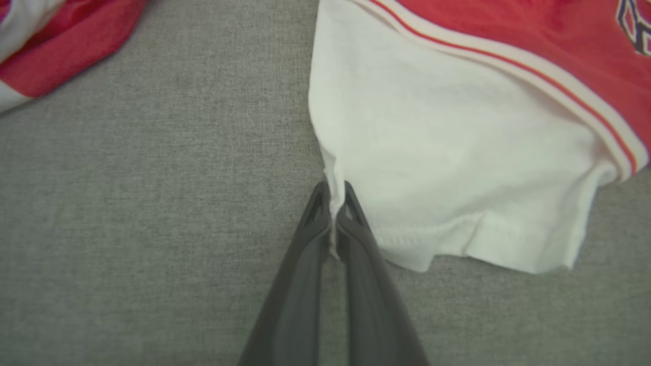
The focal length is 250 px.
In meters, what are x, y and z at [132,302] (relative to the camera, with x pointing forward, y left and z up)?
(0.090, 0.072, -0.048)

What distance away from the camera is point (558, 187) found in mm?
102

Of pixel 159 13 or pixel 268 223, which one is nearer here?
pixel 268 223

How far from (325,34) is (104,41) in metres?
0.103

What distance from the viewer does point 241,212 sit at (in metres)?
0.098

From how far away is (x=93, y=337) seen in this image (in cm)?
8.7

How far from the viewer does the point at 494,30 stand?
11.2 cm

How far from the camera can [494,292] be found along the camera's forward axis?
9.6 centimetres

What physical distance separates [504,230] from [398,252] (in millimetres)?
46

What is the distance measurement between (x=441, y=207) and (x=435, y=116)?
0.132 ft

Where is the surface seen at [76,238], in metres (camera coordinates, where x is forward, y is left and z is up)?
(0.094, 0.098, -0.025)

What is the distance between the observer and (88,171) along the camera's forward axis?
0.328ft

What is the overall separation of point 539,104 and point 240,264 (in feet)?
0.475

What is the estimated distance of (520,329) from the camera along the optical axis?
0.095 m

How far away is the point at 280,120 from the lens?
0.107 meters

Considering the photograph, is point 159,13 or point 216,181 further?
point 159,13

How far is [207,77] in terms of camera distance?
0.113 meters

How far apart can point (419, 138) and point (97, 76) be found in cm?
15.1

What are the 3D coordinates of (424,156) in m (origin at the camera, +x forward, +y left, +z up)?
(0.105, -0.042, 0.008)

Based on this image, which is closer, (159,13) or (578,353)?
(578,353)
